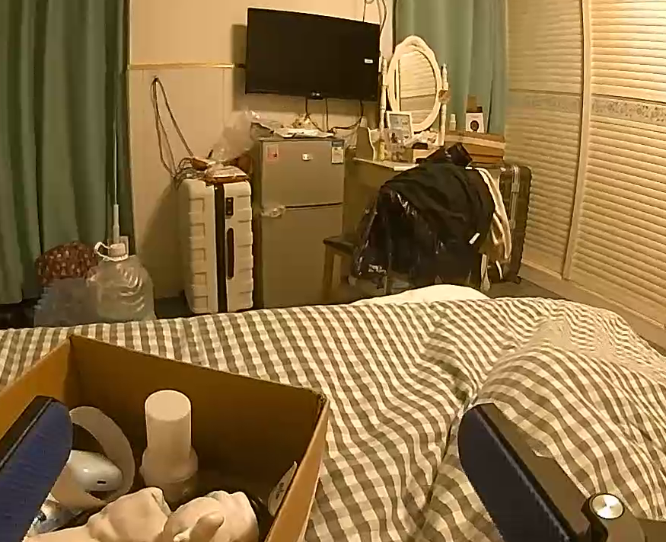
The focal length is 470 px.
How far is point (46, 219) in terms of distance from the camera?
201.0 centimetres

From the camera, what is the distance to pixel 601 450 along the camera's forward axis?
1.026 ft

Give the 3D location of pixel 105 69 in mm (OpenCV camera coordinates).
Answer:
(-1082, -991, 1948)

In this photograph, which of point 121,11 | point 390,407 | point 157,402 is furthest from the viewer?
point 121,11

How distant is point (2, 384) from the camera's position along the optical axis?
0.394m

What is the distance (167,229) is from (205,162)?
42.3 cm

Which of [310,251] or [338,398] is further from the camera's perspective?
[310,251]

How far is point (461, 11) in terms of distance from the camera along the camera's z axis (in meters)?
2.498

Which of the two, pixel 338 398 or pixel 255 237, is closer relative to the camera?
pixel 338 398

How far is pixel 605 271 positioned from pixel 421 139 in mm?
1262

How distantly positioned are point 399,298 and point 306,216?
4.080 ft

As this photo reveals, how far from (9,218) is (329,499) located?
224.8 cm

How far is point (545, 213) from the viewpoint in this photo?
2.693 m

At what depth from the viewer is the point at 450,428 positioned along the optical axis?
433mm

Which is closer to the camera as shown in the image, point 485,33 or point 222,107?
point 222,107

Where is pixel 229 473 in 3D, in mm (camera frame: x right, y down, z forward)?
(-81, 166, 353)

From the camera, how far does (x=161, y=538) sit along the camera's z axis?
0.239 m

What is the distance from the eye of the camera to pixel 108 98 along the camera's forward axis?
78.59 inches

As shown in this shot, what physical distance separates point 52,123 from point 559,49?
2.817 metres

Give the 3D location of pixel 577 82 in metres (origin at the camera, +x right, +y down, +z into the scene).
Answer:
(1.439, -1.053, 2.288)

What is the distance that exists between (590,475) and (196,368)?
31.2 cm

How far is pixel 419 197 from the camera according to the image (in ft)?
4.748

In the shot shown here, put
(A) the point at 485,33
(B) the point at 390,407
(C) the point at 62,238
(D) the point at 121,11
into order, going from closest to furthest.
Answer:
(B) the point at 390,407 < (D) the point at 121,11 < (C) the point at 62,238 < (A) the point at 485,33
